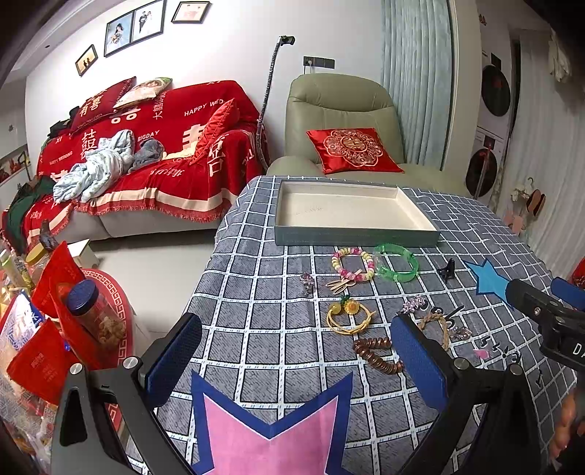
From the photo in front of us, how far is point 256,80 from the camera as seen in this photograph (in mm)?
1377

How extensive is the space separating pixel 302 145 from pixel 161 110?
1.094m

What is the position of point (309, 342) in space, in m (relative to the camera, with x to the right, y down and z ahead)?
(0.014, 0.095, 0.216)

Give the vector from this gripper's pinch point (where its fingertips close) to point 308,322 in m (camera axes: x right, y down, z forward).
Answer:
(0.015, 0.044, 0.107)

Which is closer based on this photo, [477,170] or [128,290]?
[128,290]

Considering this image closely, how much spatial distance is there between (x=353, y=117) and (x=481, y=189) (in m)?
1.385

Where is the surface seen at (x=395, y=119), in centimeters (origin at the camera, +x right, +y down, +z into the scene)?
(67.8, -88.4, 123.9)

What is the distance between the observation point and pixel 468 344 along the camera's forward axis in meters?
0.197

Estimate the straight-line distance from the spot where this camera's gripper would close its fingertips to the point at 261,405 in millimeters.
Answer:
111

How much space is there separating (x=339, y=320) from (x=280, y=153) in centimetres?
171.8

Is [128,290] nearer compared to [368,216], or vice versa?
[368,216]

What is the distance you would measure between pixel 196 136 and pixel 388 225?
1.426m

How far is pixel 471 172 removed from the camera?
1.387 meters

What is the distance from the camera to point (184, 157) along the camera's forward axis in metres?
1.203

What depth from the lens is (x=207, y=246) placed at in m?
1.262

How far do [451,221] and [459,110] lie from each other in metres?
1.120

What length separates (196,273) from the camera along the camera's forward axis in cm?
109.0

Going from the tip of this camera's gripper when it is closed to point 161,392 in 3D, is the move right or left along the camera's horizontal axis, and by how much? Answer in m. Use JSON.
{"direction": "left", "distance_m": 0.050}

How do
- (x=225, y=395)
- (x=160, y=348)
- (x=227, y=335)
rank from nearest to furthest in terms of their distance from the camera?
(x=160, y=348), (x=225, y=395), (x=227, y=335)

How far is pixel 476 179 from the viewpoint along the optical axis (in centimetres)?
135.5

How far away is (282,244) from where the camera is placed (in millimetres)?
350

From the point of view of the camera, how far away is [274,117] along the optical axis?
1.554 metres

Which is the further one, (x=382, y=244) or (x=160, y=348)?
(x=382, y=244)

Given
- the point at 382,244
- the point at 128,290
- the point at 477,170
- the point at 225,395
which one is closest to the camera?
the point at 225,395

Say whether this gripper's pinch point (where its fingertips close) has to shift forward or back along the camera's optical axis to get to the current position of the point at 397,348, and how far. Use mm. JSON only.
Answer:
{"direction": "back", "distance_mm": 36}

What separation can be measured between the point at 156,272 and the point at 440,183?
154.7cm

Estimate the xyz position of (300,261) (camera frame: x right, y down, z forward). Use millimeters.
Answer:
(7, 17, 321)
